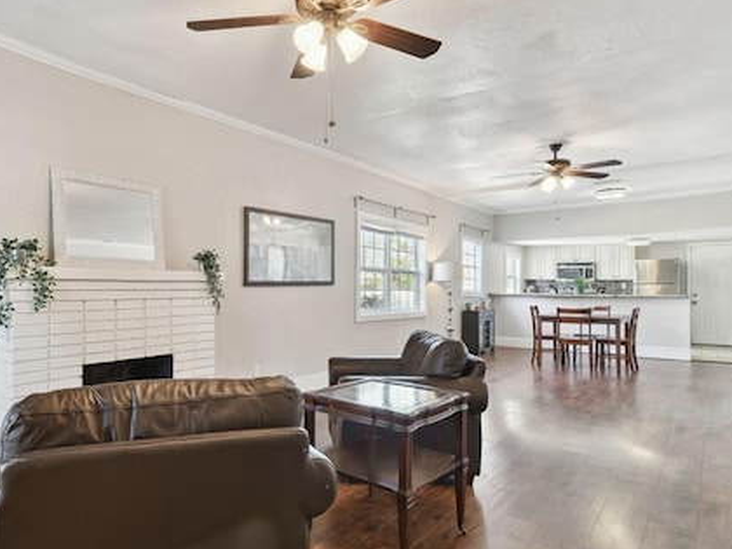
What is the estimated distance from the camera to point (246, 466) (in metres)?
1.34

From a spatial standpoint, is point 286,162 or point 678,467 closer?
point 678,467

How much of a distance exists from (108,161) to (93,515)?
2.91 m

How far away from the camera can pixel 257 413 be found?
1.44 metres

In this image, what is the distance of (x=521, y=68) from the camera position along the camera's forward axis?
3626 mm

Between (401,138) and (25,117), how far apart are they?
3.41 metres

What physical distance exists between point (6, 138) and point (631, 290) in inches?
410

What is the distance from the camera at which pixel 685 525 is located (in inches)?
104

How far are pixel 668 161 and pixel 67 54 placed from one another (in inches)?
252

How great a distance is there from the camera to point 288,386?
5.06 feet

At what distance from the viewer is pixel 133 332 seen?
10.7 ft

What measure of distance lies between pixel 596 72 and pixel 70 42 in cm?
358

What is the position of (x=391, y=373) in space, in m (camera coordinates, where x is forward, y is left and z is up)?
(3.39, -0.15, -0.68)

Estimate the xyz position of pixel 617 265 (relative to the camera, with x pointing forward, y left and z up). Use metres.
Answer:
(10.40, -4.83, 0.16)

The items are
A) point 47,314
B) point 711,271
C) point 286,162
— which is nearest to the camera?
point 47,314

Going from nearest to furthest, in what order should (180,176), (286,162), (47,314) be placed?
(47,314)
(180,176)
(286,162)

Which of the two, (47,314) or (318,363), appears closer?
(47,314)

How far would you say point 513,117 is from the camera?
4.63 metres

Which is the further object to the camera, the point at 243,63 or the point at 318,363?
the point at 318,363

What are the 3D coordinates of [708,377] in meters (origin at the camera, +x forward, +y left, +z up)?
(6.80, -4.22, -1.30)

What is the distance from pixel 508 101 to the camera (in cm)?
424

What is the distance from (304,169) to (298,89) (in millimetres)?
1465

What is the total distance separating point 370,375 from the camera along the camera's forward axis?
3348mm
